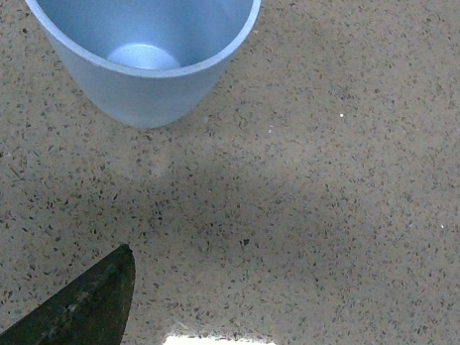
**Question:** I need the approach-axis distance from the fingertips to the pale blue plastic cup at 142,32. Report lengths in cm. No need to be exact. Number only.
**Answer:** 16

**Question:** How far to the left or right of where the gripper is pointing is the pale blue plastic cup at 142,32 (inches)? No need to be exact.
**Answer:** left by 3

